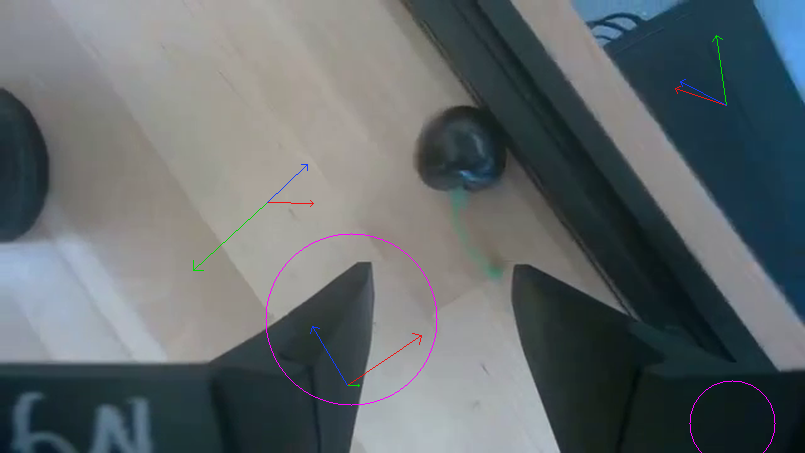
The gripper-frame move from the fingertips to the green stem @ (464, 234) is 0.009 metres right, 0.010 metres up and 0.018 metres forward.
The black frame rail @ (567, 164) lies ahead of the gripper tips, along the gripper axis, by 0.006 metres.
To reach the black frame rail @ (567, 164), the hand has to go right.
